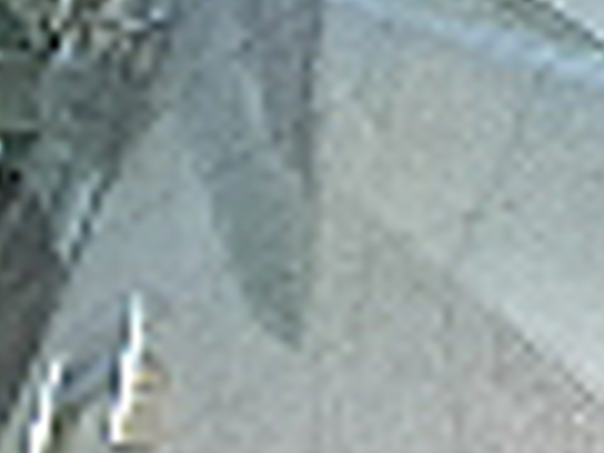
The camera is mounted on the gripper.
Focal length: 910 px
Q: Need depth of the spot at pixel (568, 367) from the camera.
A) 5 ft B) 3 ft
A: A) 5 ft
Q: If I'm looking through this camera, how far away is the spot at pixel (437, 276)?
A) 5 ft B) 1 ft C) 2 ft D) 3 ft
A: A) 5 ft
Q: For this image, determine the depth of the spot at pixel (578, 135).
A) 9 ft B) 5 ft
A: B) 5 ft
Q: Give me the range from the camera to the spot at pixel (598, 236).
A) 5 ft B) 3 ft
A: A) 5 ft
Q: Length of the straight line joining the spot at pixel (437, 276) and the spot at pixel (578, 135)?
A) 1 ft B) 4 ft C) 2 ft
A: A) 1 ft
